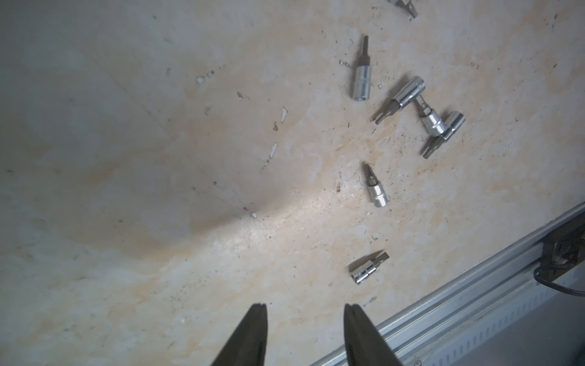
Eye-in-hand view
The distance between the camera and pixel column 370, row 219 comes out to 16.9 cm.
From pixel column 299, row 163 to pixel column 302, row 226 it is 4.4 cm.
Relative to the camera, pixel column 299, row 163 sits at a depth of 13.8 cm.
